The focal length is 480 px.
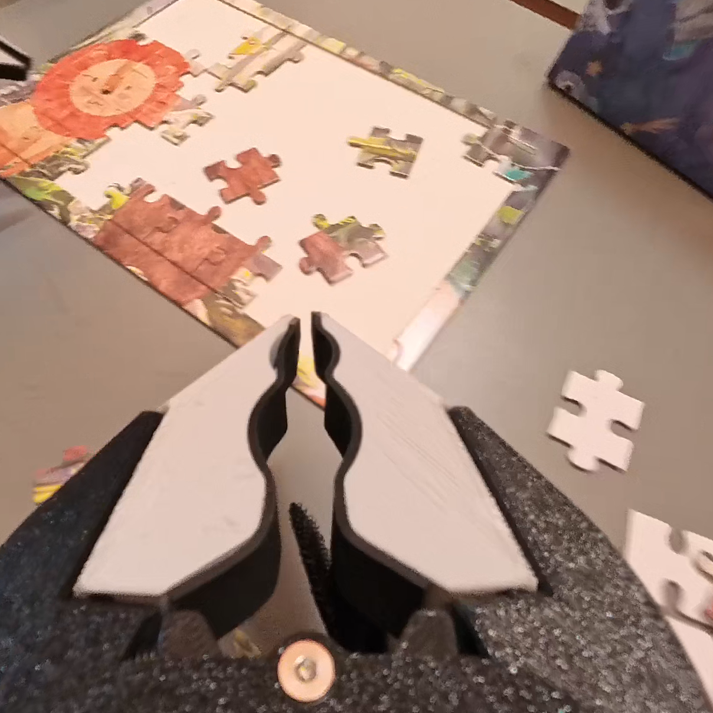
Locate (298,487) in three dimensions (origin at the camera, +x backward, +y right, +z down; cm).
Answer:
(-18.9, -2.5, 5.3)

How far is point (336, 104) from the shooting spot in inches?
11.63

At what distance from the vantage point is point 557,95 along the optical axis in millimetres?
316

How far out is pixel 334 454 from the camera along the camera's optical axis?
197 millimetres

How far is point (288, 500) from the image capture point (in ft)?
0.610

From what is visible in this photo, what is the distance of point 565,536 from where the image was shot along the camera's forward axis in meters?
0.073

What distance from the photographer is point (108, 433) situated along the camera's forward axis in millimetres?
190

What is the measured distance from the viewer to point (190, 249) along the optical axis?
0.235m

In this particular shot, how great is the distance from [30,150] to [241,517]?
0.945 ft

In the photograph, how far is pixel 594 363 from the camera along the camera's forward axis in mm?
229

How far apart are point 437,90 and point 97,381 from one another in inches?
10.40

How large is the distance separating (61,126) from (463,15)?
280mm

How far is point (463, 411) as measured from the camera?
0.320 feet

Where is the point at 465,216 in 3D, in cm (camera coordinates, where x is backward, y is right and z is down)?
(-26.3, 5.6, -7.4)

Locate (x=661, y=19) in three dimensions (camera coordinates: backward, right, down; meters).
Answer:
(-0.267, 0.155, -0.173)
